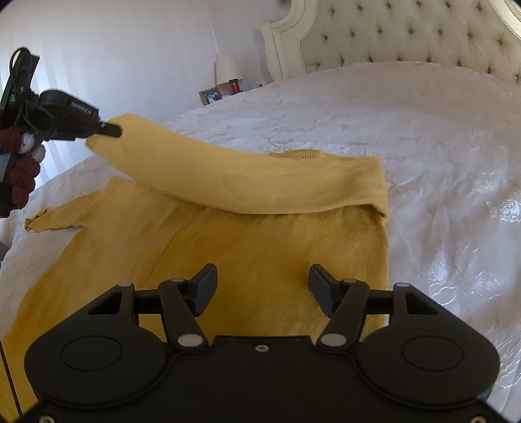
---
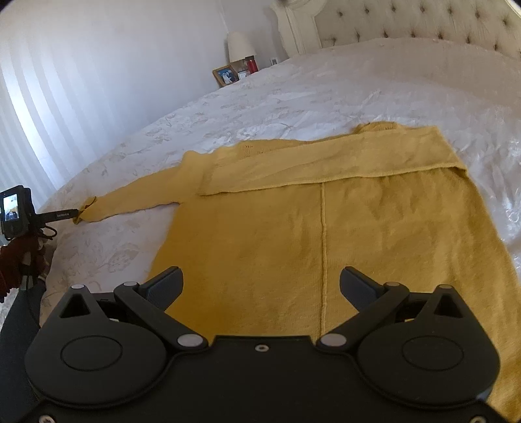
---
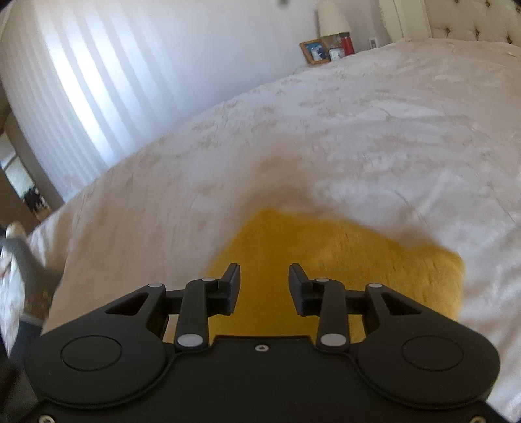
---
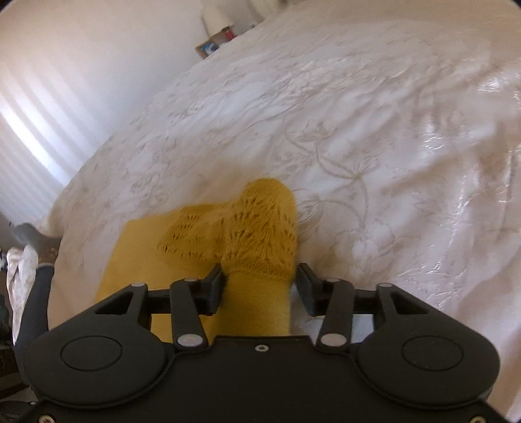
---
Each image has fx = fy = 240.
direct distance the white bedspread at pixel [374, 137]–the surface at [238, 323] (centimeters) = 17
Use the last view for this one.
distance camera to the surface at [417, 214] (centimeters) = 13
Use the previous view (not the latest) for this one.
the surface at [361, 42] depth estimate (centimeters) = 104
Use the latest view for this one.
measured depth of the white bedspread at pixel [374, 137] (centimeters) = 18
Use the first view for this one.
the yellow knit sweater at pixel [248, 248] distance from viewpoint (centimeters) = 20
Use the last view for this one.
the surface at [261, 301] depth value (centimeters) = 11
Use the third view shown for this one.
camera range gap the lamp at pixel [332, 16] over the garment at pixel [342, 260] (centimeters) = 77
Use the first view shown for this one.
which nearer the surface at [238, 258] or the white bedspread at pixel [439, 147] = surface at [238, 258]
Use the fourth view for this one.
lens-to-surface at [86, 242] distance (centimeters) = 35
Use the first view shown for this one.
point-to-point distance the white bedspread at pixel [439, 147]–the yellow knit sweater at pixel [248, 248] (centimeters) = 33
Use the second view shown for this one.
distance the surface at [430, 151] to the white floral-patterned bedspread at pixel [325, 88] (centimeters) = 44
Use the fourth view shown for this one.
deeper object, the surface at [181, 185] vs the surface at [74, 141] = surface at [74, 141]
